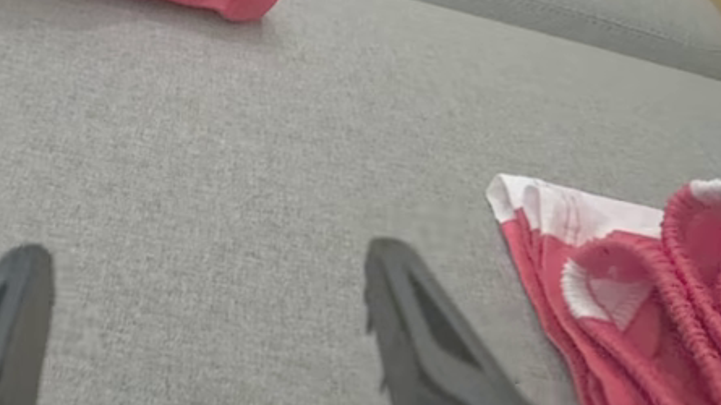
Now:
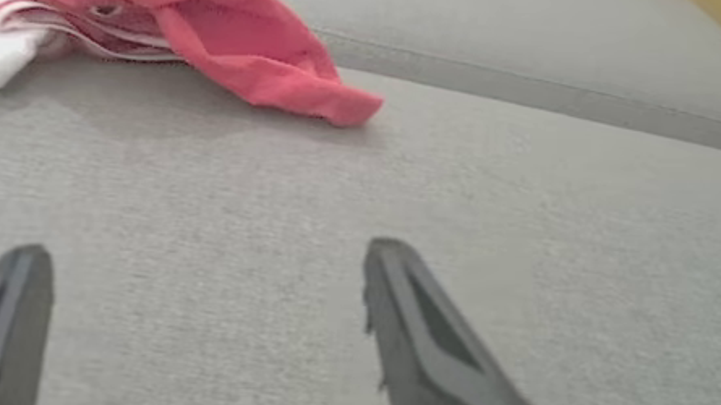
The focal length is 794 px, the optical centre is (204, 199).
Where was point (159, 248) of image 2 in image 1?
[3, 158]
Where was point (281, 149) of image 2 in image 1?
[162, 45]
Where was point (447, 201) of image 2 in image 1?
[346, 108]
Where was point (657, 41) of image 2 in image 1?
out of view
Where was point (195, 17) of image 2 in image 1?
out of view
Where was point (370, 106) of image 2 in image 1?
out of view
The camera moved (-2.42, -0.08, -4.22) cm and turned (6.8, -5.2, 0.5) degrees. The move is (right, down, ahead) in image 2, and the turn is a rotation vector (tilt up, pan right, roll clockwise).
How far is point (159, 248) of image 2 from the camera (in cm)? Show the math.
Same point in image 1: (3, 158)
Lens distortion: small
Corrected for the turn = (3, 158) rotated by (-6.8, 5.2, -0.5) degrees = (78, 254)
Disparity in x = 78 - 159 = -81 px
Pixels from centre = 78 - 204 = -126 px
Depth = (focal length · move right - pixels from centre · move ahead) / disparity = (794 · (-2.42) - (-126) · (-4.22)) / (-81) = (-1921.48 - 531.72) / (-81) = -2453.2 / (-81) = 30.3 cm
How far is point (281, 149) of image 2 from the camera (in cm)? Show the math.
Same point in image 1: (162, 45)
Lens distortion: small
Corrected for the turn = (162, 45) rotated by (-6.8, 5.2, -0.5) degrees = (233, 141)
Disparity in x = 233 - 281 = -48 px
Pixels from centre = 233 - 204 = 29 px
Depth = (focal length · move right - pixels from centre · move ahead) / disparity = (794 · (-2.42) - 29 · (-4.22)) / (-48) = (-1921.48 - (-122.38)) / (-48) = -1799.1 / (-48) = 37.5 cm
